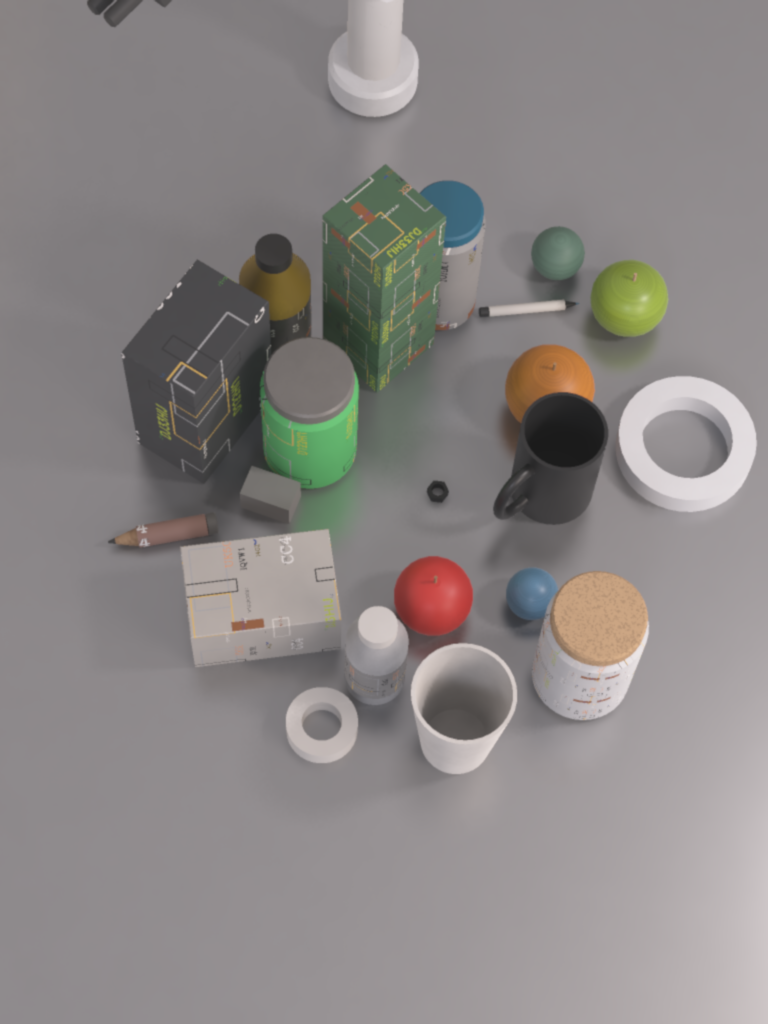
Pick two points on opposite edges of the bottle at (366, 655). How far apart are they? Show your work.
True span ≈ 4.7 cm
Endpoints: (345, 655), (406, 655)
Span in the image = 406 - 345 = 61 px
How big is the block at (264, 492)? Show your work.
True span ≈ 4.7 cm
Endpoints: (243, 485), (297, 504)
Span in the image = sqrt((297 - 243)^2 + (504 - 485)^2) = 57 px
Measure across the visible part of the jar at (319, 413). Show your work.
True span ≈ 7.6 cm
Endpoints: (262, 413), (357, 413)
Span in the image = 357 - 262 = 95 px
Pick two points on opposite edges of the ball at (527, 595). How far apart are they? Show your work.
True span ≈ 4.2 cm
Endpoints: (518, 615), (541, 569)
Span in the image = sqrt((541 - 518)^2 + (615 - 569)^2) = 51 px
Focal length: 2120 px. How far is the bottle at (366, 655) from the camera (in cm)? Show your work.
Depth = focal length * true span / span in the image = 2120 * 4.7 / 61 = 163.3 cm
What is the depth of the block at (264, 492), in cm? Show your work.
Depth = focal length * true span / span in the image = 2120 * 4.7 / 57 = 174.8 cm
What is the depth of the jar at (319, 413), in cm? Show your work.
Depth = focal length * true span / span in the image = 2120 * 7.6 / 95 = 169.6 cm
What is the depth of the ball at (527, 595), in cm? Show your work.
Depth = focal length * true span / span in the image = 2120 * 4.2 / 51 = 174.6 cm
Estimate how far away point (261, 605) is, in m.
1.661
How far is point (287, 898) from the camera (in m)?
1.636
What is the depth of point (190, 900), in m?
1.633
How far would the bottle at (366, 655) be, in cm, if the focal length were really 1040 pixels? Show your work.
Depth = focal length * true span / span in the image = 1040 * 4.7 / 61 = 80.1 cm
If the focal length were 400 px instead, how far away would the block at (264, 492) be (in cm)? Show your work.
Depth = focal length * true span / span in the image = 400 * 4.7 / 57 = 33.0 cm
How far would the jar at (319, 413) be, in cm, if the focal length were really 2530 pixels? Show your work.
Depth = focal length * true span / span in the image = 2530 * 7.6 / 95 = 202.4 cm
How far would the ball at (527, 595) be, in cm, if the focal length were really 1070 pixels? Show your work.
Depth = focal length * true span / span in the image = 1070 * 4.2 / 51 = 88.1 cm
